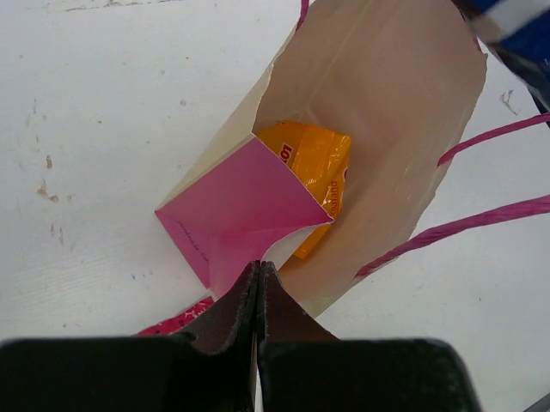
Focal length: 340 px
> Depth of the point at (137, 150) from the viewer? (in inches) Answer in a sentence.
The range from the camera to the point at (137, 150) is 15.2 in.
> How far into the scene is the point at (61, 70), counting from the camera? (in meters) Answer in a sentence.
Measured from the camera, the point at (61, 70) is 0.379 m away.
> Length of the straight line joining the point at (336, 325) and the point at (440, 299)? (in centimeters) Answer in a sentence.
In the real scene, the point at (336, 325) and the point at (440, 299) are separated by 16.2 cm, point to point.
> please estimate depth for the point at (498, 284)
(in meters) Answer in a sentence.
In camera coordinates, the point at (498, 284) has a depth of 0.497 m.
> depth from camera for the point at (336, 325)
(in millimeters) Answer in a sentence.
Seen from the camera, the point at (336, 325) lies at a depth of 414 mm.
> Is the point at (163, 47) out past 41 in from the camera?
No
